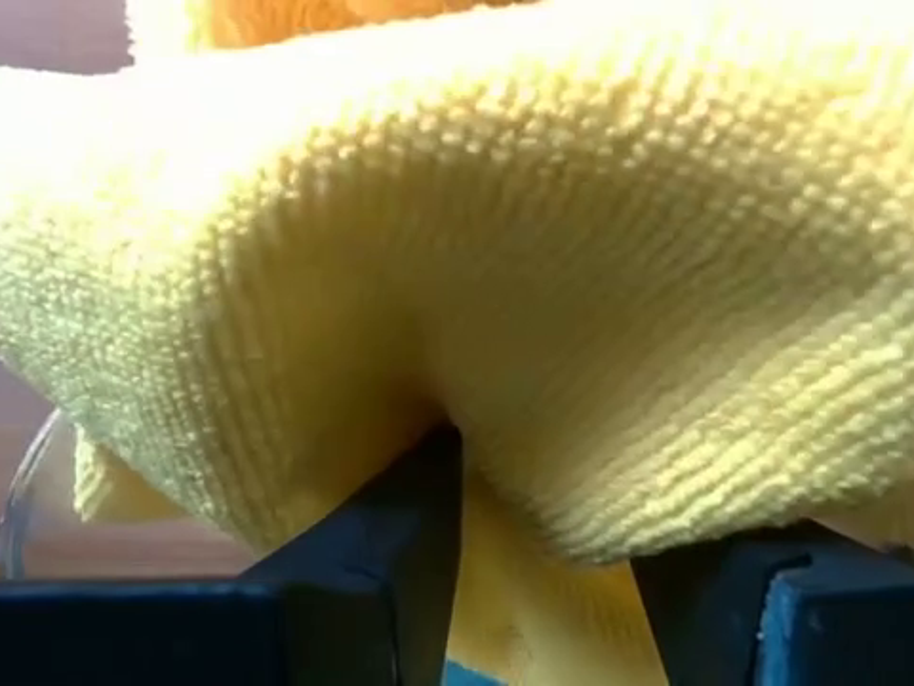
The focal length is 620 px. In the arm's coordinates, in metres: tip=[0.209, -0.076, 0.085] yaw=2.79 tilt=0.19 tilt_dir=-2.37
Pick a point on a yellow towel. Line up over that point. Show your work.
Yellow towel: at (665, 235)
Going straight down, the gripper lands at: (549, 450)
Gap right in the image ≈ 0.004 m
Gap up in the image ≈ 0.038 m
Image right, in the arm's axes = (cos(yaw), sin(yaw)) = (cos(2.79), sin(2.79)) = (-0.939, 0.344)
Image up, in the arm's axes = (-sin(yaw), cos(yaw)) = (-0.344, -0.939)
Move = gap right * image right + gap up * image up = 0.004 * (-0.939, 0.344) + 0.038 * (-0.344, -0.939) = (-0.017, -0.034) m
Target = tip + move = (0.209, -0.076) + (-0.017, -0.034) = (0.192, -0.110) m
Distance to move = sqrt((-0.017)^2 + (-0.034)^2) = 0.038 m
Already lined up (within 0.02 m)? 0.038 >= 0.02, so no
